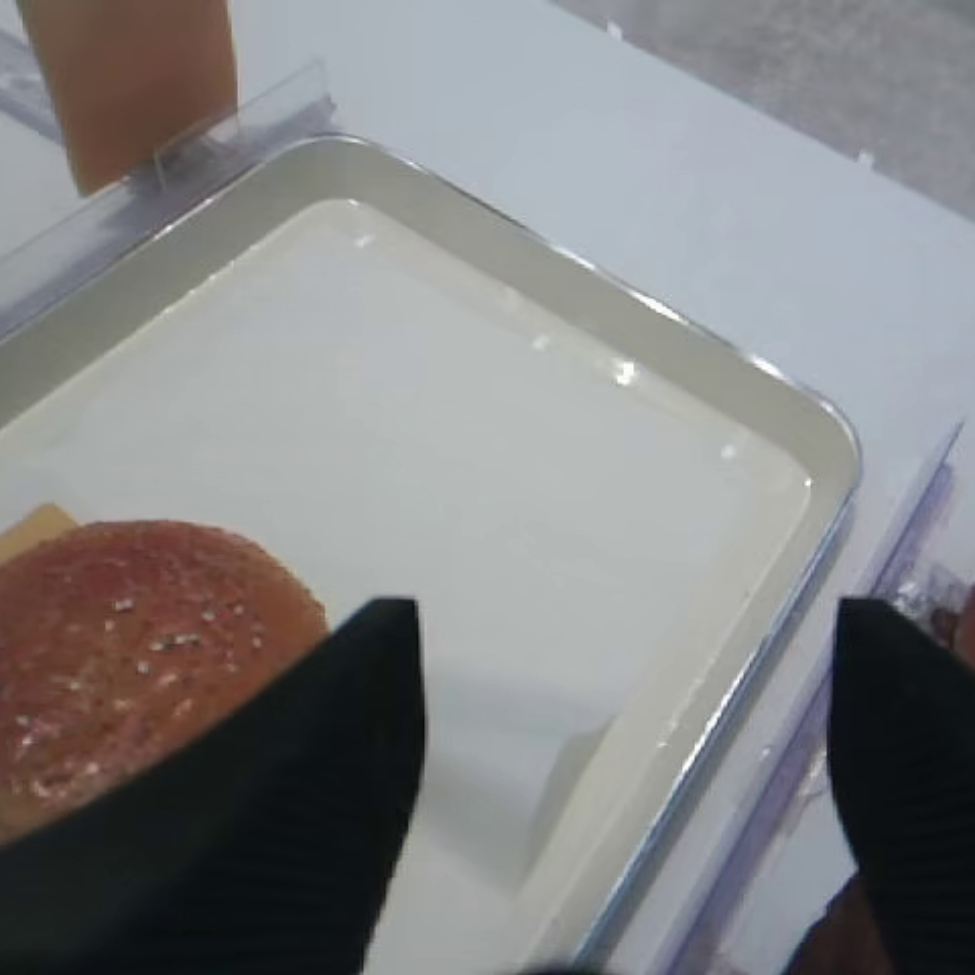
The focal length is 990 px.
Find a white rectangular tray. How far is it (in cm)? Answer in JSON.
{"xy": [350, 370], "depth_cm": 36.0}
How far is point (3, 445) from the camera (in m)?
0.318
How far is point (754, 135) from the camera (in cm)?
48.2
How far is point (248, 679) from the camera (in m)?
0.211
